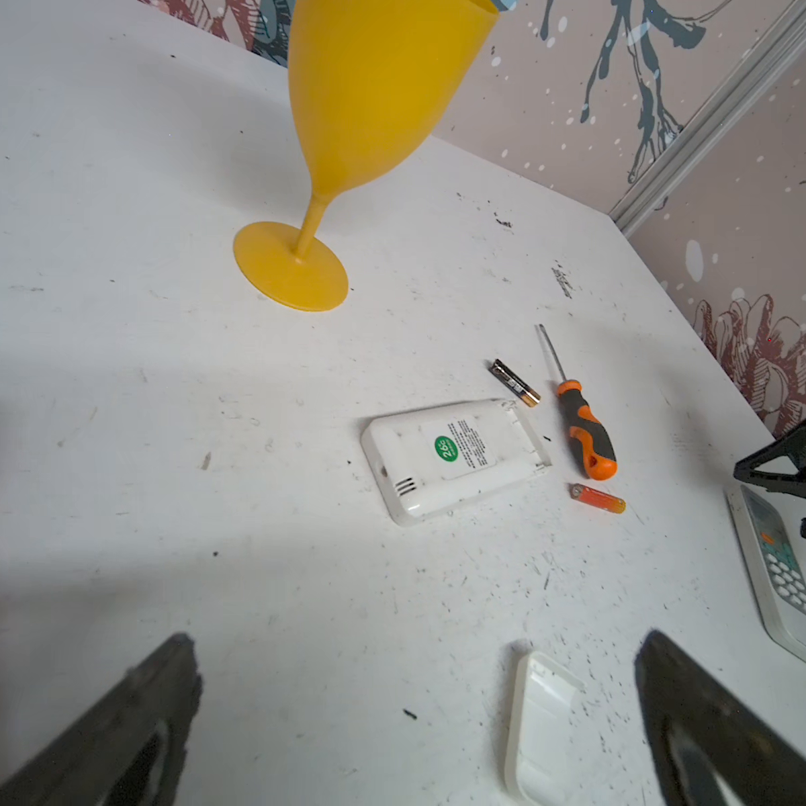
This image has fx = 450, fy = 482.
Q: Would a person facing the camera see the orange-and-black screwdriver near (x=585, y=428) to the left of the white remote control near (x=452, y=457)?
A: yes
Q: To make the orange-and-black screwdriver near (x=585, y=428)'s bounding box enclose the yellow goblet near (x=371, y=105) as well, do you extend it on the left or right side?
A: left
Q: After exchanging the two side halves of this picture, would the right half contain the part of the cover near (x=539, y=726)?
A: no
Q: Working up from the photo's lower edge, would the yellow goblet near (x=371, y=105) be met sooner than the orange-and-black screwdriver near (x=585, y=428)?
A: no
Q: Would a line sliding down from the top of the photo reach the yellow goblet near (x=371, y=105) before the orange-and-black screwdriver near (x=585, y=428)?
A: yes
